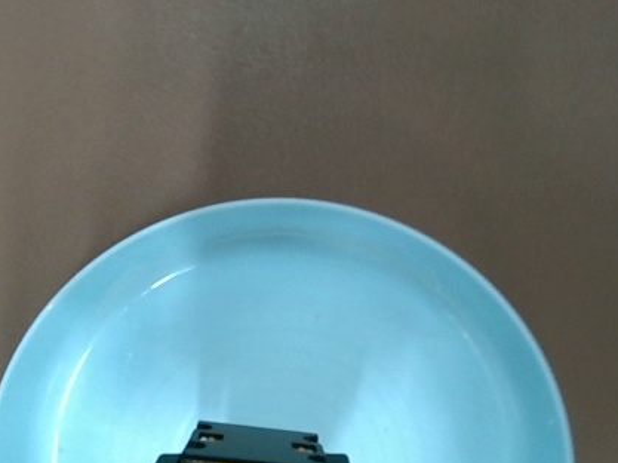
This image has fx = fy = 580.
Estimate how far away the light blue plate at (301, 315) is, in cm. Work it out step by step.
Physical span ≈ 17.2 cm
Edge pixels: (9, 366), (559, 395)
Span in the image = √((559 - 9)² + (395 - 366)²) = 551 px
Distance from the camera = focal length · physical span / span in the image = 580 · 17.2 / 551 = 18.1 cm
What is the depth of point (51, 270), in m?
0.191
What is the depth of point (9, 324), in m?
0.192
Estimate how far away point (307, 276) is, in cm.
18.4
